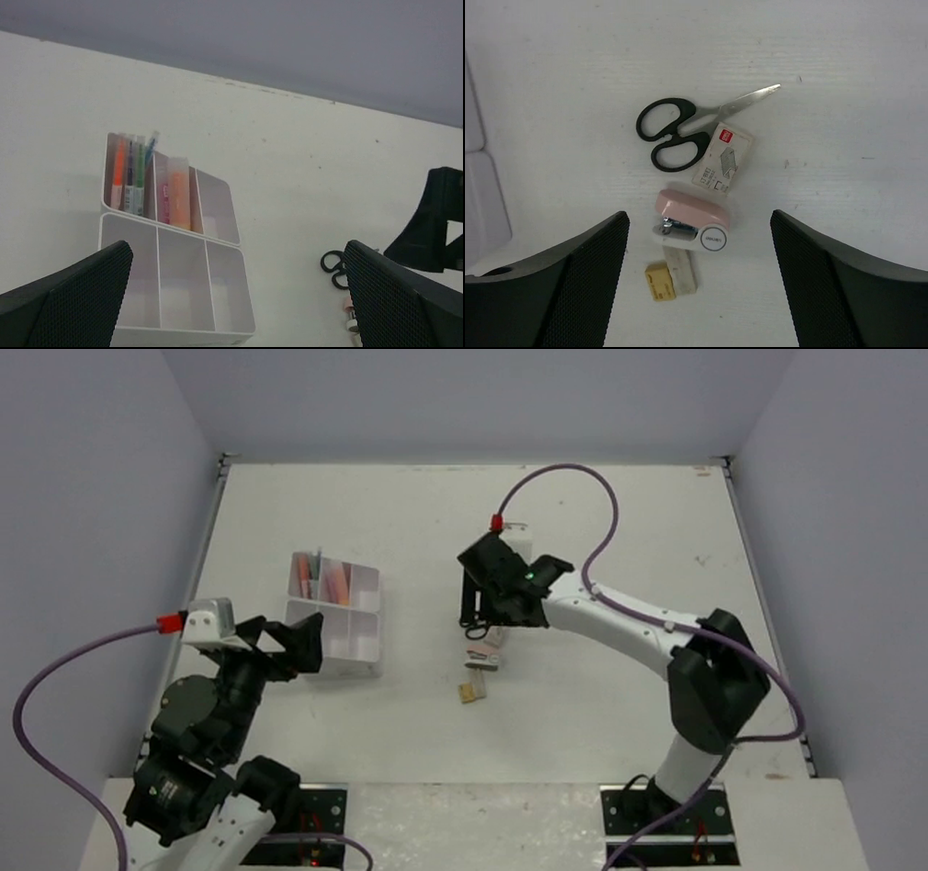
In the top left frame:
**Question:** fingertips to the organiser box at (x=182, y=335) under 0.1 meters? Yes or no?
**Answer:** no

